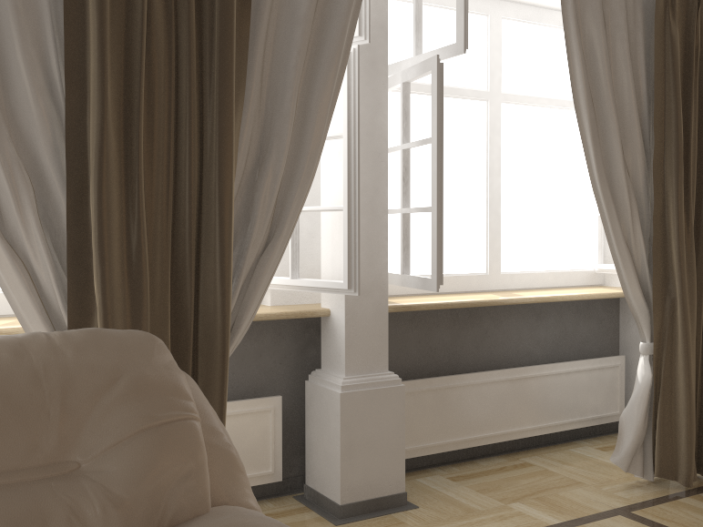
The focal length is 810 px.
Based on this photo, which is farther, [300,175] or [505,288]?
[505,288]

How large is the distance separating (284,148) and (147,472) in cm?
128

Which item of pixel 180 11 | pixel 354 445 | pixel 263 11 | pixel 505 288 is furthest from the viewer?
pixel 505 288

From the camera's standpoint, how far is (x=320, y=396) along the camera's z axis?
324 cm

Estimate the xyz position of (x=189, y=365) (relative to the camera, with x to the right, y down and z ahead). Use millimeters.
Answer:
(-483, 305, 2434)

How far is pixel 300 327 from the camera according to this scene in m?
3.47

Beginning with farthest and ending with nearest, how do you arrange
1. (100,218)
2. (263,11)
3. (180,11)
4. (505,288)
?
(505,288) > (263,11) > (180,11) > (100,218)

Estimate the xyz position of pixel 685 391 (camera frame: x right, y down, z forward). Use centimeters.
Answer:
(141, 54, 339)

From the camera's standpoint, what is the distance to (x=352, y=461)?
314cm

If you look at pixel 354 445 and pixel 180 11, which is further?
pixel 354 445

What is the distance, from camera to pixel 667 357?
3435mm

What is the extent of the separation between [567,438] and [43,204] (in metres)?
3.02

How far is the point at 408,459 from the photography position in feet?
12.4

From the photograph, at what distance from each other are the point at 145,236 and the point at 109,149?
257 millimetres

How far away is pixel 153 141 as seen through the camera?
235 centimetres

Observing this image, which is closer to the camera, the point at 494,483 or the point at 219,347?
the point at 219,347

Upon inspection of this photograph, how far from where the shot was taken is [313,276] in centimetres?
349

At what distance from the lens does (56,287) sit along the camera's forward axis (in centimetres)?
226

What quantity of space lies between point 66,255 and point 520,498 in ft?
6.84

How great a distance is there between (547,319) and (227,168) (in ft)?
7.63

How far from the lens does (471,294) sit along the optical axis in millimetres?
3957

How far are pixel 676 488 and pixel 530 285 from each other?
125 centimetres

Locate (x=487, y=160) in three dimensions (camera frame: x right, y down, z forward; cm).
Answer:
(69, -52, 409)
